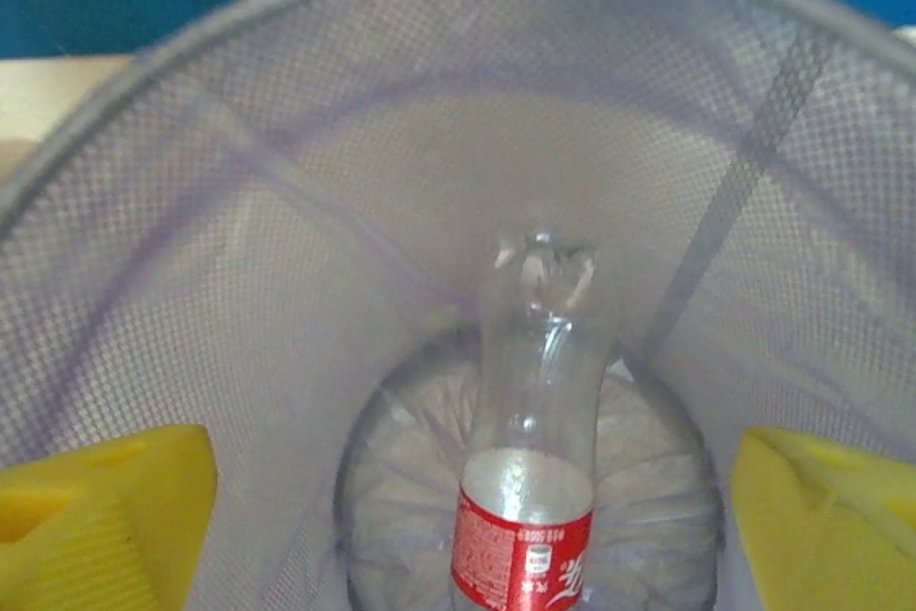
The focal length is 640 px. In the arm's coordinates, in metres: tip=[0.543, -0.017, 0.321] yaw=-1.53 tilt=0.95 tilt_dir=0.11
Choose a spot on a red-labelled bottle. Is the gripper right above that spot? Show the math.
Red-labelled bottle: at (530, 489)
Where the gripper would land: (513, 522)
Offset right in the image ≈ 0.008 m
Offset up in the image ≈ 0.013 m
Image right, in the arm's axes = (cos(yaw), sin(yaw)) = (cos(-1.53), sin(-1.53)) = (0.041, -0.999)
Image up, in the arm's axes = (-sin(yaw), cos(yaw)) = (0.999, 0.041)
Move = offset right × image right + offset up × image up = 0.008 × (0.041, -0.999) + 0.013 × (0.999, 0.041) = (0.013, -0.007) m
Goal = tip + move = (0.543, -0.017) + (0.013, -0.007) = (0.556, -0.024) m
Length of the move = √(0.013² + (-0.007)²) = 0.015 m
Lined up (within 0.02 m)? 0.015 < 0.02, so yes
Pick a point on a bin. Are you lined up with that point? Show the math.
Bin: at (273, 246)
Where the gripper would land: (513, 522)
Offset right in the image ≈ -0.080 m
Offset up in the image ≈ 0.085 m
Image right, in the arm's axes = (cos(yaw), sin(yaw)) = (cos(-1.53), sin(-1.53)) = (0.041, -0.999)
Image up, in the arm's axes = (-sin(yaw), cos(yaw)) = (0.999, 0.041)
Move = offset right × image right + offset up × image up = -0.080 × (0.041, -0.999) + 0.085 × (0.999, 0.041) = (0.082, 0.083) m
Goal = tip + move = (0.543, -0.017) + (0.082, 0.083) = (0.625, 0.066) m
Length of the move = √(0.082² + 0.083²) = 0.117 m
Lined up (within 0.02 m)? 0.117 ≥ 0.02, so no
